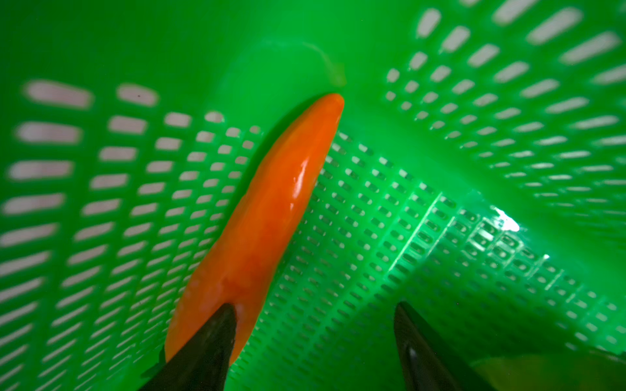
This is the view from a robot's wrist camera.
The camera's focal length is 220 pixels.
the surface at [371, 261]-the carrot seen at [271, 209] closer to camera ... the carrot seen at [271, 209]
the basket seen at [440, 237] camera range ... 11.2 centimeters
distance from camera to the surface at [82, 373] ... 9.7 centimeters
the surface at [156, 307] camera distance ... 11.3 centimeters
